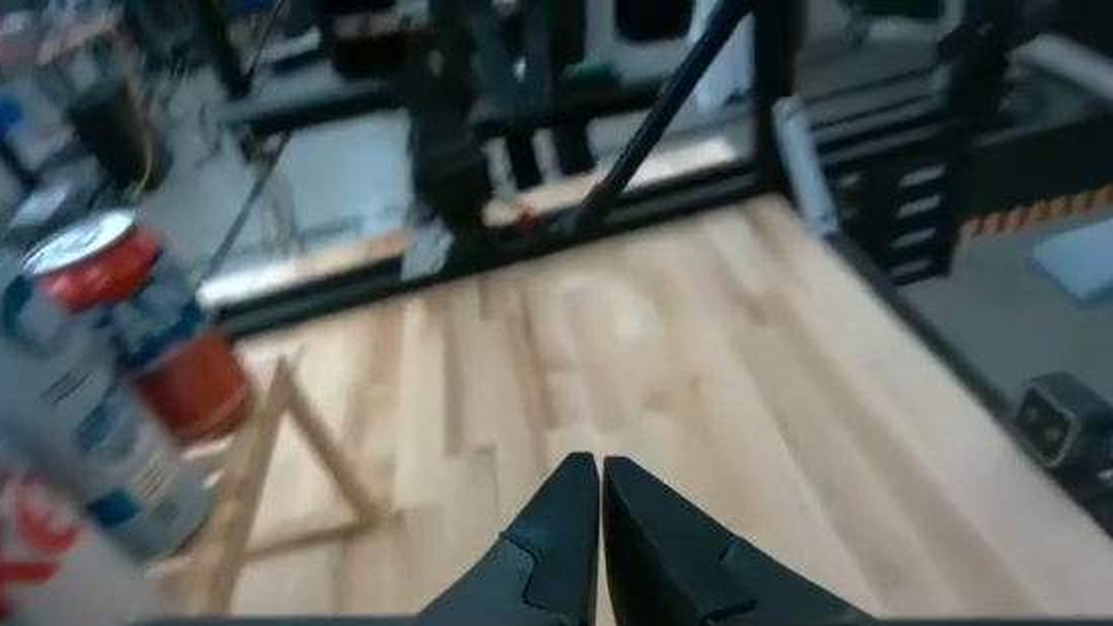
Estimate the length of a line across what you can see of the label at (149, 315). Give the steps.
Physical span: about 4.6 cm
Endpoints: (111, 343), (189, 286)
Span in pixels = sqrt((189 - 111)^2 + (343 - 286)^2) = 97 px
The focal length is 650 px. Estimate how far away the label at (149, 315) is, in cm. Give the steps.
Distance = focal length * physical span / span in pixels = 650 * 4.6 / 97 = 30.8 cm
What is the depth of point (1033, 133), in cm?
234.8
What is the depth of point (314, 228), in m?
2.947
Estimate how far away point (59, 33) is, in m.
3.645
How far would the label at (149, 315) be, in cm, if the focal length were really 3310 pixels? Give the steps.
Distance = focal length * physical span / span in pixels = 3310 * 4.6 / 97 = 157.0 cm
